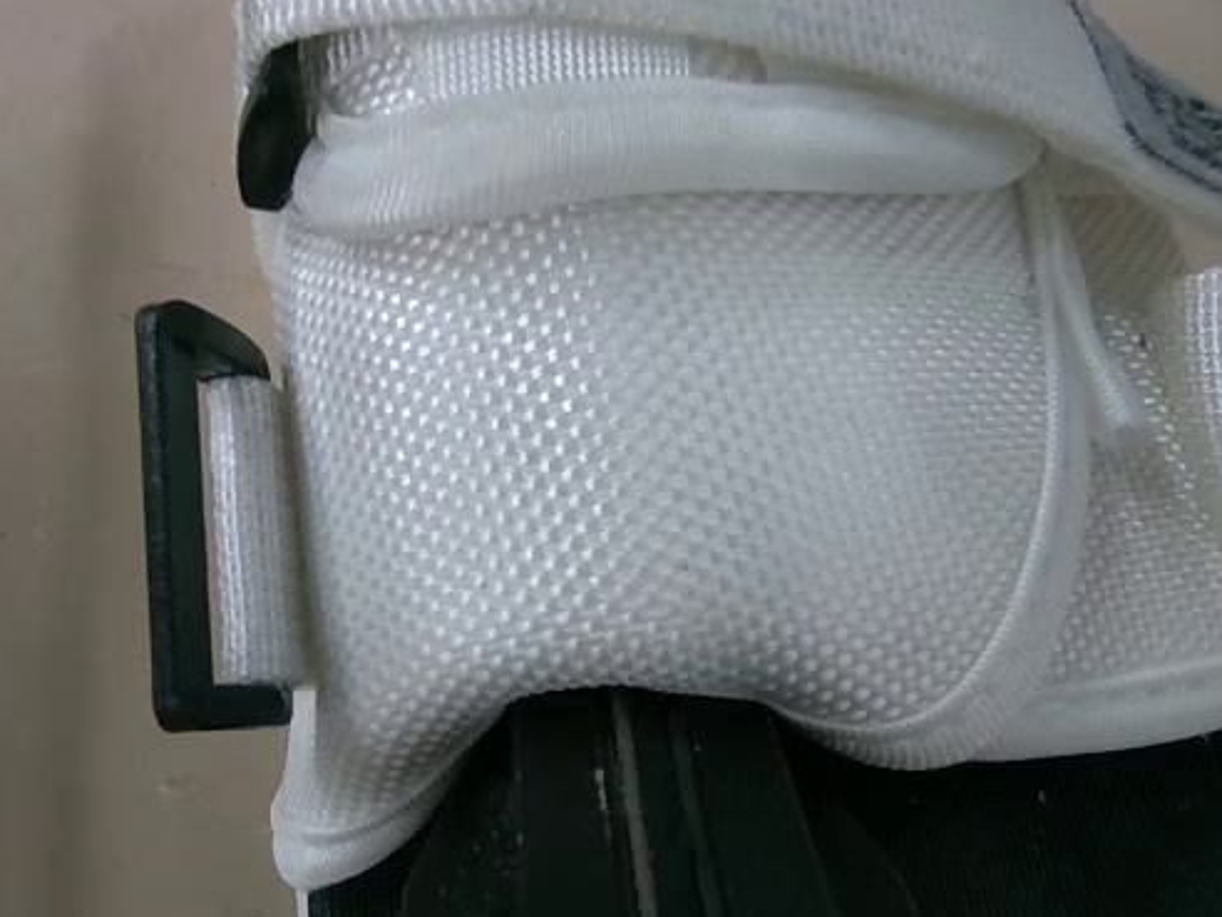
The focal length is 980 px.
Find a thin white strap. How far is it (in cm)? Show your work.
Position in the image: (262, 647)
Edges: (246, 378), (261, 680)
Apparent size = sqrt((261 - 246)^2 + (680 - 378)^2) = 302 px
True size: about 2.4 cm
Distance = focal length * true size / apparent size = 980 * 2.4 / 302 = 7.8 cm
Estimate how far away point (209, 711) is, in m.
0.069
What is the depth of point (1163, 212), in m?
0.084
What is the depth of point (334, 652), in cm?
7.4
